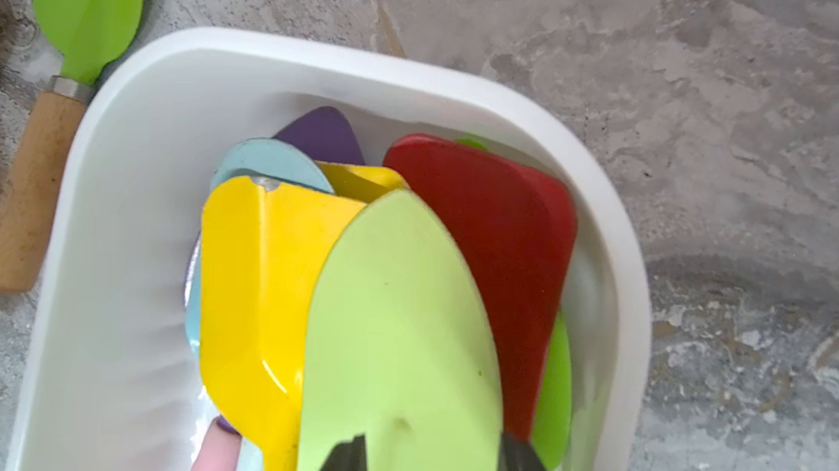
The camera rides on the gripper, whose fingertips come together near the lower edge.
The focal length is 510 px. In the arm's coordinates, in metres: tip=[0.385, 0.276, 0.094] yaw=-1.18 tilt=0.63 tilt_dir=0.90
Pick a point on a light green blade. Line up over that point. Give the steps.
Light green blade: pixel (402, 379)
Where the gripper would land: (481, 413)
Error right in the picture ≈ -0.021 m
Error up in the picture ≈ 0.005 m
Picture right, in the arm's axes = (cos(yaw), sin(yaw)) = (cos(-1.18), sin(-1.18)) = (0.381, -0.925)
Picture up, in the arm's axes = (-sin(yaw), cos(yaw)) = (0.925, 0.381)
Move = error right × picture right + error up × picture up = -0.021 × (0.381, -0.925) + 0.005 × (0.925, 0.381) = (-0.003, 0.021) m
Goal = tip + move = (0.385, 0.276) + (-0.003, 0.021) = (0.382, 0.297) m
Distance to move = √((-0.003)² + 0.021²) = 0.021 m
Lined up already (within 0.02 m)? 0.021 ≥ 0.02, so no
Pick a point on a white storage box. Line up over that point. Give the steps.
White storage box: pixel (112, 401)
Where the gripper would land: (481, 413)
Error right in the picture ≈ -0.128 m
Error up in the picture ≈ -0.013 m (measured in the arm's xy plane; from this camera angle, the point appears above the landing spot)
Picture right, in the arm's axes = (cos(yaw), sin(yaw)) = (cos(-1.18), sin(-1.18)) = (0.381, -0.925)
Picture up, in the arm's axes = (-sin(yaw), cos(yaw)) = (0.925, 0.381)
Move = error right × picture right + error up × picture up = -0.128 × (0.381, -0.925) + (-0.013) × (0.925, 0.381) = (-0.061, 0.113) m
Goal = tip + move = (0.385, 0.276) + (-0.061, 0.113) = (0.324, 0.389) m
Distance to move = √((-0.061)² + 0.113²) = 0.128 m
Lined up already (within 0.02 m)? 0.128 ≥ 0.02, so no
